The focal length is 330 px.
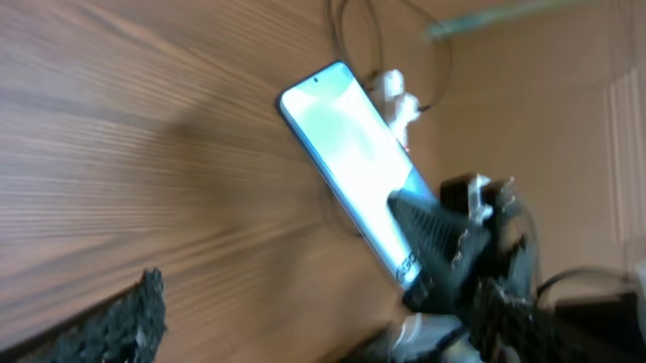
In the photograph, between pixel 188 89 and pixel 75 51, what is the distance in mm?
85

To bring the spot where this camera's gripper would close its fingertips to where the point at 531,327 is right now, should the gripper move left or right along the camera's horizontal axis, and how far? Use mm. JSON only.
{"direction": "right", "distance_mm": 47}

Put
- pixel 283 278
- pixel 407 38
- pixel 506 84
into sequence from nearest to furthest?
pixel 283 278
pixel 407 38
pixel 506 84

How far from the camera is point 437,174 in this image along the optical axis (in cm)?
98.9

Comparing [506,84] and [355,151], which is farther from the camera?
[506,84]

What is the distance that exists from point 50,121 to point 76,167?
0.102 feet

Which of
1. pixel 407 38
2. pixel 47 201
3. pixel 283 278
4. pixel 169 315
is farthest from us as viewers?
pixel 407 38

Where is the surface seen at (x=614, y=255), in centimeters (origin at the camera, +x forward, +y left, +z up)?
(77.4, -69.3, -17.6)

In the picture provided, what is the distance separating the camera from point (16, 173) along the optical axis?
7.34 inches

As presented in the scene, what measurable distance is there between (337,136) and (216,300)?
0.198m

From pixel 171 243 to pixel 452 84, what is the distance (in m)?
0.934

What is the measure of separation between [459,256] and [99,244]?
0.251m

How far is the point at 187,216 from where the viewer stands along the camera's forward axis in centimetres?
28.1

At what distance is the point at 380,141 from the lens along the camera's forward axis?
241 mm

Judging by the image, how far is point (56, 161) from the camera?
0.202 m

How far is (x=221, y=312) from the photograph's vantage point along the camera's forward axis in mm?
310

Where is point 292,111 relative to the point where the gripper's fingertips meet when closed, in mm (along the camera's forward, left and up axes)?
(106, 19, 77)

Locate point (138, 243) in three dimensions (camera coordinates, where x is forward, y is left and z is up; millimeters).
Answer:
(245, 139, -46)

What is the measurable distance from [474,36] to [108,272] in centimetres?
104.6

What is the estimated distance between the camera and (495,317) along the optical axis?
3.40 inches

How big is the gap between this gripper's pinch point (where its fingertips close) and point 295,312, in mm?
339

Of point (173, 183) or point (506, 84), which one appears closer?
point (173, 183)

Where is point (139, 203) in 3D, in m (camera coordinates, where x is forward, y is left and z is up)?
(0.246, 0.139, -0.016)

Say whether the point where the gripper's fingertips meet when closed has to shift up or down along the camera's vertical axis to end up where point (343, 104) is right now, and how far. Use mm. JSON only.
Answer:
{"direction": "up", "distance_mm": 87}

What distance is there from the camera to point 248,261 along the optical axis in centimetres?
34.2

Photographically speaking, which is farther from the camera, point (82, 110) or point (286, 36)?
point (286, 36)

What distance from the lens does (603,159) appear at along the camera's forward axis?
79.2 cm
